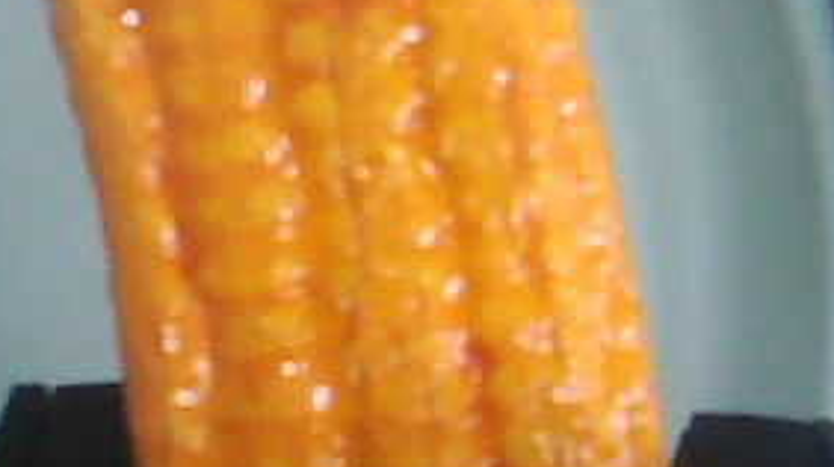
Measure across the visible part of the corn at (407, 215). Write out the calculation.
True size ≈ 3.3 cm
Edges: (112, 271), (609, 177)
Size in the image = √((609 − 112)² + (271 − 177)²) = 506 px
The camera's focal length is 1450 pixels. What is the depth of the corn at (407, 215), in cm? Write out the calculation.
Distance = focal length × true size ÷ size in the image = 1450 × 3.3 ÷ 506 = 9.5 cm
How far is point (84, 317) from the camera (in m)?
0.17
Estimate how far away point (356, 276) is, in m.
0.09
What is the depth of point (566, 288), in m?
0.09
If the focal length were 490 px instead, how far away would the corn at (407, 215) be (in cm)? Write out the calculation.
Distance = focal length × true size ÷ size in the image = 490 × 3.3 ÷ 506 = 3.2 cm
